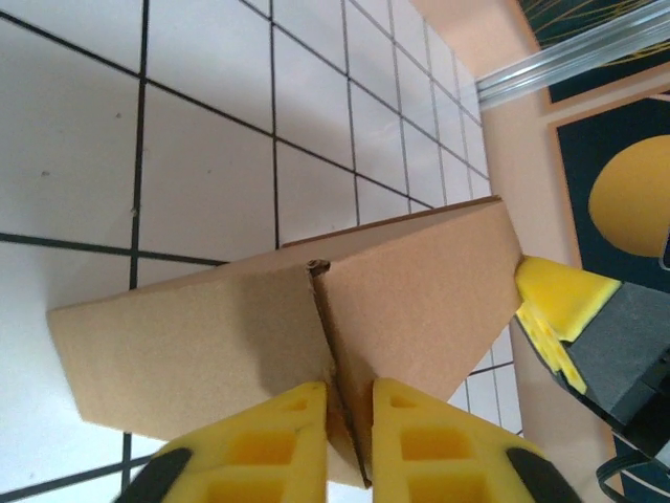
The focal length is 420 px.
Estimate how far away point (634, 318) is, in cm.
16.9
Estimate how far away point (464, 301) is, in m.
0.137
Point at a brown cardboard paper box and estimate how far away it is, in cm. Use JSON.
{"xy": [405, 299], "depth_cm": 10.6}
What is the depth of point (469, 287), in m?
0.142
